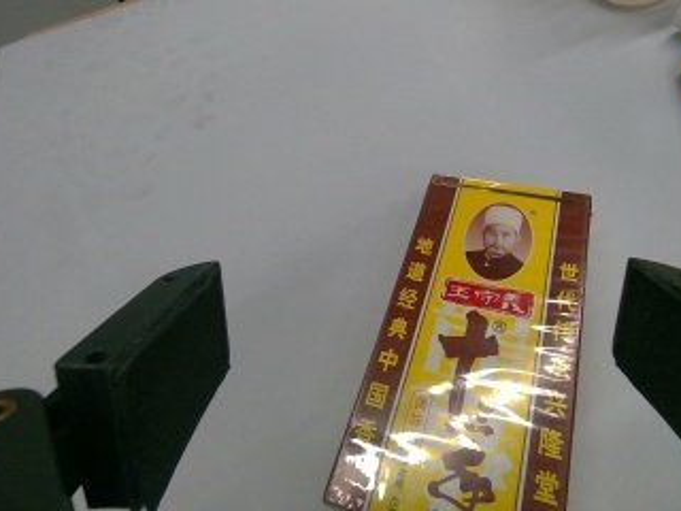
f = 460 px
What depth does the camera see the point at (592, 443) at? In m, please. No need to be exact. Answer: 0.13
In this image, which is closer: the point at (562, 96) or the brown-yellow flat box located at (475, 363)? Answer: brown-yellow flat box located at (475, 363)
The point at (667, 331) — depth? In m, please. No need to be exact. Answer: 0.08
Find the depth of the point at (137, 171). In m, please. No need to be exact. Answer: 0.25
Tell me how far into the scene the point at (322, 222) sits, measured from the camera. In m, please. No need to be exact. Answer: 0.20
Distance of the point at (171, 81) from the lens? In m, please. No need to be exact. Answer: 0.29
